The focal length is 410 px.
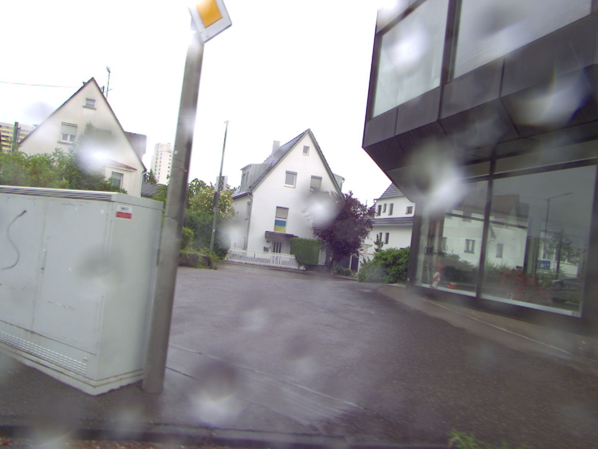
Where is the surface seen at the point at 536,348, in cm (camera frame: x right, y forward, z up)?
(368, 664, -187)

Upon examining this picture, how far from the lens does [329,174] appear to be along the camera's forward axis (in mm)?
35755

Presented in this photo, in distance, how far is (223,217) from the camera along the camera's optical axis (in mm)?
28983

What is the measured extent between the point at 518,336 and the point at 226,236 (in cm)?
2358

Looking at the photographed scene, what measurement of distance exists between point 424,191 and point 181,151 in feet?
26.9

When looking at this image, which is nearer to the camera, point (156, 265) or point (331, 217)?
point (156, 265)

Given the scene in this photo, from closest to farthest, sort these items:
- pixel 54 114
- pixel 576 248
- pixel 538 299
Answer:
pixel 538 299, pixel 576 248, pixel 54 114

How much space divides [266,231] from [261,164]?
19.6 ft

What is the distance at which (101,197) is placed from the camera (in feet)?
86.4

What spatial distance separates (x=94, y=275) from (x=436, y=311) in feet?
24.1

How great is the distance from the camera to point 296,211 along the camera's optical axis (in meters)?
34.7

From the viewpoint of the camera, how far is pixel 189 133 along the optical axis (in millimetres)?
3346

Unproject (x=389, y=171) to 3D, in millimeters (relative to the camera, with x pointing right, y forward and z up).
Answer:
(2262, 10670, 1269)

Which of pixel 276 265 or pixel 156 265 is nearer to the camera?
pixel 156 265

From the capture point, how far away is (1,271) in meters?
3.69

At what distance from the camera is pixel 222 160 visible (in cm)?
1748

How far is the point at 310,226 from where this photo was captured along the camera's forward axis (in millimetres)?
35064

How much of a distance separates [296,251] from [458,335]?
80.6ft

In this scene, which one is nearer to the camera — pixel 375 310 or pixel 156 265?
pixel 156 265

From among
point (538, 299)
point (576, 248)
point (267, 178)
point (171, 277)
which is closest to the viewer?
point (171, 277)

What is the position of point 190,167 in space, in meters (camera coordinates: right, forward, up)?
(-0.88, 3.30, 0.44)

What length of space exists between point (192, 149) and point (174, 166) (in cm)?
20

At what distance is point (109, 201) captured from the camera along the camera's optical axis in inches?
1048
